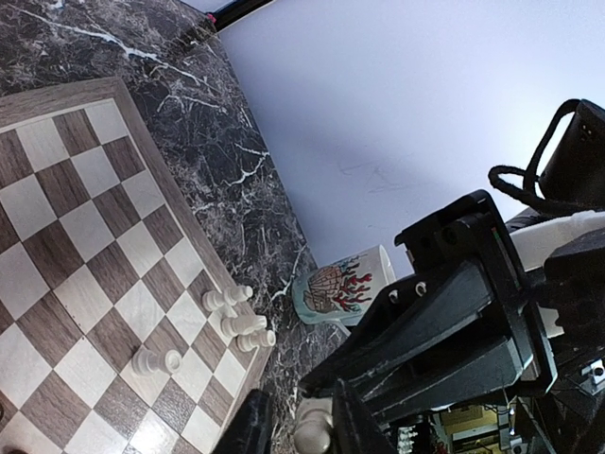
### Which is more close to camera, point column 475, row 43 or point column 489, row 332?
point column 489, row 332

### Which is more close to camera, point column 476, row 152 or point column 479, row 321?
point column 479, row 321

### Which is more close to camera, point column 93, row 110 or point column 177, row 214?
point column 93, row 110

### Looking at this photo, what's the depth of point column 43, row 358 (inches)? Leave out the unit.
4.7

